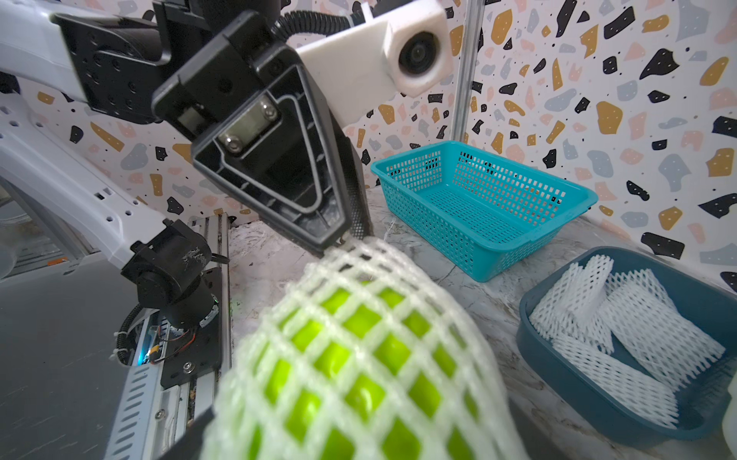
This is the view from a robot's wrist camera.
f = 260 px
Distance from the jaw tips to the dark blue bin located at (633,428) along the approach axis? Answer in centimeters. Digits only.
7.3

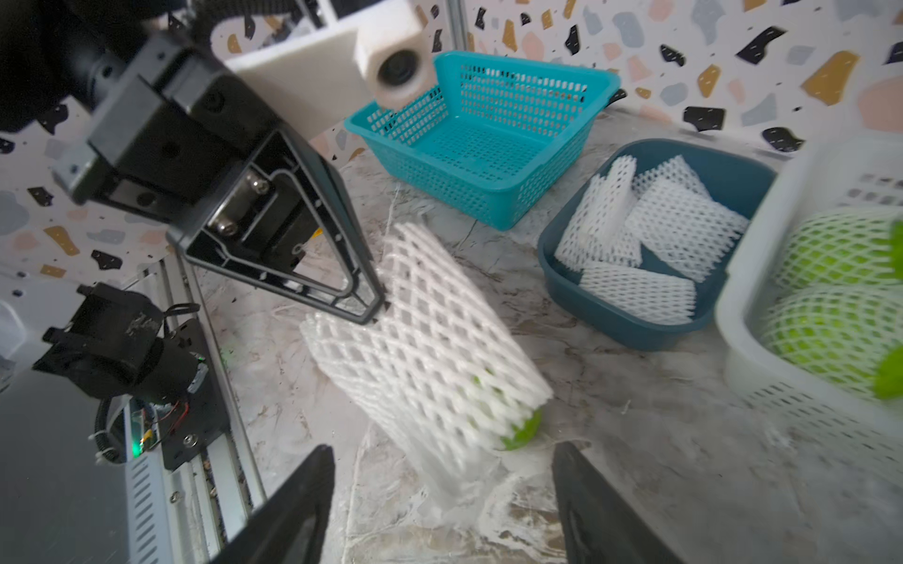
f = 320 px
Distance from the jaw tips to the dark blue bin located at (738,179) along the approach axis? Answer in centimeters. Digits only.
29.5

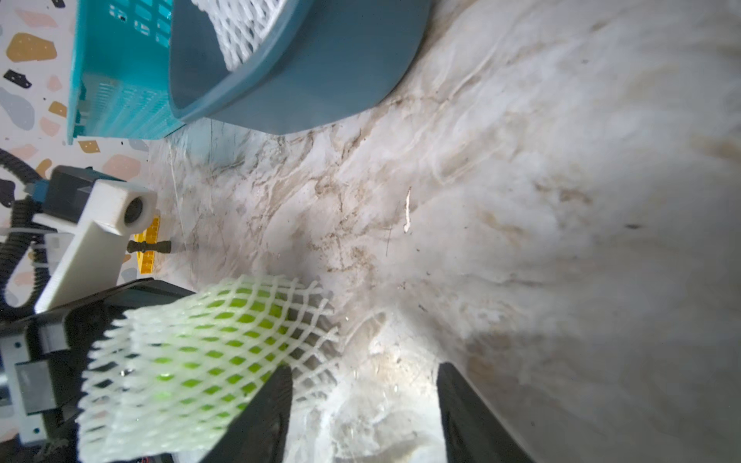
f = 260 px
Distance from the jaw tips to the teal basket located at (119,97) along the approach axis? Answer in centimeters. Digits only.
18.8

